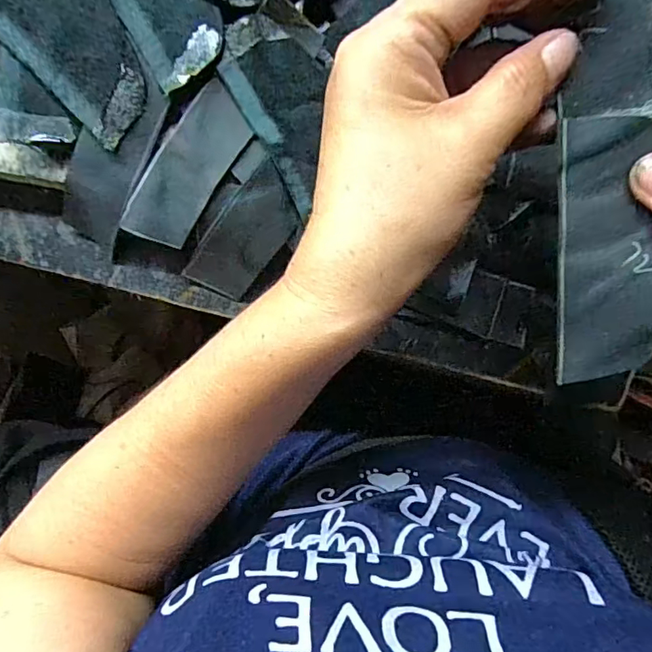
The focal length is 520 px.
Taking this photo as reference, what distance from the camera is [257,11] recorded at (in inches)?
9.45

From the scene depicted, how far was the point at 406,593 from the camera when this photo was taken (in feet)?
0.664

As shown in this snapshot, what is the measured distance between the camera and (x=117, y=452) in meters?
0.218

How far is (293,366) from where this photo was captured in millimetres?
189

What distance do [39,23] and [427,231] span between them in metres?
0.188

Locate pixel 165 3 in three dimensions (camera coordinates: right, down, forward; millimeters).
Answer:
(-69, -134, 236)

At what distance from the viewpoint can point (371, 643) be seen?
178 millimetres

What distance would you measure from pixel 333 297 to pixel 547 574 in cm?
15.7

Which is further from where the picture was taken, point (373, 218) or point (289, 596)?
point (289, 596)

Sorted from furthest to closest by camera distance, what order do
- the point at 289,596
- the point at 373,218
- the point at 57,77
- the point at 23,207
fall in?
the point at 23,207 > the point at 57,77 > the point at 289,596 > the point at 373,218

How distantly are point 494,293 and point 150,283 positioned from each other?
0.173 m

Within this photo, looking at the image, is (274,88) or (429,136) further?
(274,88)

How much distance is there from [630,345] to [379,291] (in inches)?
3.86

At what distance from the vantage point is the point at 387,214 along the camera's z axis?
6.69 inches

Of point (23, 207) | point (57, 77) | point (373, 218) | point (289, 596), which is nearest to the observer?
point (373, 218)

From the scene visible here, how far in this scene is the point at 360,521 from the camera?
256mm

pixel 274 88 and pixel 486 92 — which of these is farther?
pixel 274 88

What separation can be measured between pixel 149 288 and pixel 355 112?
0.473ft

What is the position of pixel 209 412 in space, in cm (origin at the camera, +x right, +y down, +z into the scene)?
(-4.7, 3.6, 20.3)

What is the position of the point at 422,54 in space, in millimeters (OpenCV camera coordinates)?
(29, -80, 171)

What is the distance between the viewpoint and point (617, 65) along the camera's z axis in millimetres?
197

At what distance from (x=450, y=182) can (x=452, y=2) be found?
5.2cm

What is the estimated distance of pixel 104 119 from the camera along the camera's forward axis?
0.235 metres
